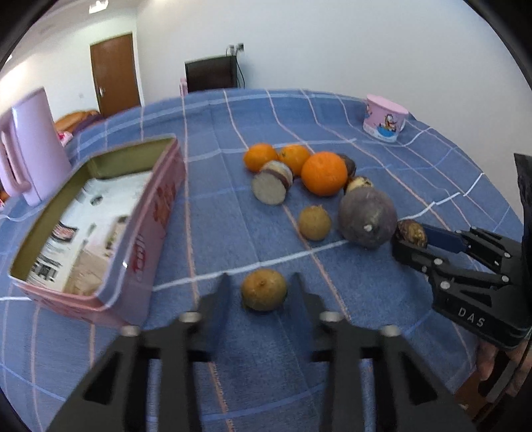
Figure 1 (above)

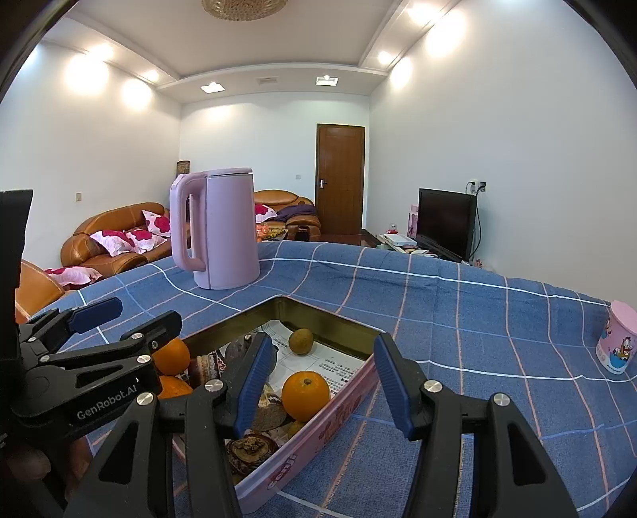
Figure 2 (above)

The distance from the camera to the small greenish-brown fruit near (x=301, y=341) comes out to two hundred fifty-five millimetres.
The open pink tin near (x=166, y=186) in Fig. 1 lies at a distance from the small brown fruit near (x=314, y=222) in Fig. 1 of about one hundred thirty-one millimetres.
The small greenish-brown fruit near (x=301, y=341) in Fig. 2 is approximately twenty-eight millimetres in width.
